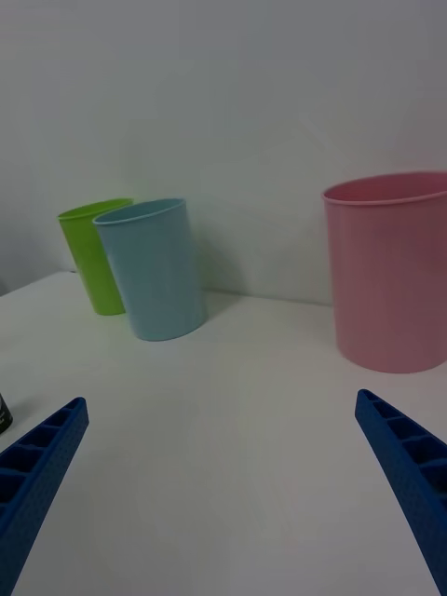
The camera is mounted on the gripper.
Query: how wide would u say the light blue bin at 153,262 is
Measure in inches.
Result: Probably around 5.2 inches.
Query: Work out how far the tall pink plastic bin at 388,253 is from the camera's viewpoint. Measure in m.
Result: 0.371 metres from the camera.
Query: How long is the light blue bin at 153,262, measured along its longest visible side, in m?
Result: It measures roughly 0.258 metres.
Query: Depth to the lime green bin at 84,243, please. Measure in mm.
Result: About 697 millimetres.
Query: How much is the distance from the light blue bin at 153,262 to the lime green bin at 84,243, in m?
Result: About 0.215 metres, straight-line.
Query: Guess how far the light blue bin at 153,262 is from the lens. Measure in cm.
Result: Close to 55.9 centimetres.
